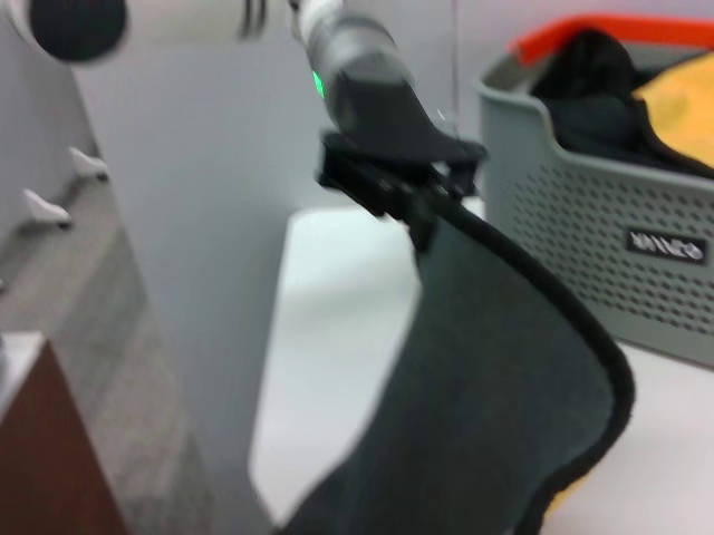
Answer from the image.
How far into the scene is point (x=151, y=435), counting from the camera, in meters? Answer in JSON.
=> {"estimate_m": 1.462}
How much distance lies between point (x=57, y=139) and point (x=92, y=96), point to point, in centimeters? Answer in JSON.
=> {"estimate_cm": 190.2}
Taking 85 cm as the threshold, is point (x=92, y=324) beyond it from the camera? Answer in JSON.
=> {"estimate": true}
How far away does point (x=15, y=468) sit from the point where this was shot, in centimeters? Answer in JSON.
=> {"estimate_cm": 86.8}
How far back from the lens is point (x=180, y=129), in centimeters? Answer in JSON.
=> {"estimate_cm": 75.3}
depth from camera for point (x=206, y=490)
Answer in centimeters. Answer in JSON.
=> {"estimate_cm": 133.2}
